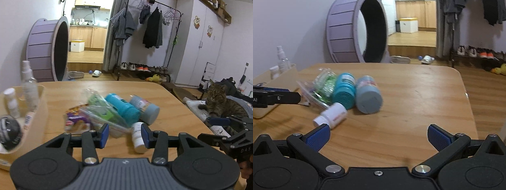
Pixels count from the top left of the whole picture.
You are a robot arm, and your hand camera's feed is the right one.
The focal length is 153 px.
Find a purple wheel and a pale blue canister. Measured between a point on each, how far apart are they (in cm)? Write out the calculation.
Purple wheel: pixel (353, 31), depth ≈ 107.6 cm
Pale blue canister: pixel (368, 96), depth ≈ 26.8 cm
Gap across the image ≈ 47.6 cm
Depth gap = 107.6 - 26.8 = 80.8 cm
Distance = √(gap across the image² + depth gap²) = √(47.6² + 80.8²) = 93.8 cm
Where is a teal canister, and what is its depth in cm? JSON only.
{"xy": [344, 92], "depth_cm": 28.6}
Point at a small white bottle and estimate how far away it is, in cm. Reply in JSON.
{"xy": [331, 114], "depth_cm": 24.6}
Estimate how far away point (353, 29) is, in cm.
106.9
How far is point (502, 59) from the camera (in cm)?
135.5
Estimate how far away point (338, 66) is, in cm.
54.9
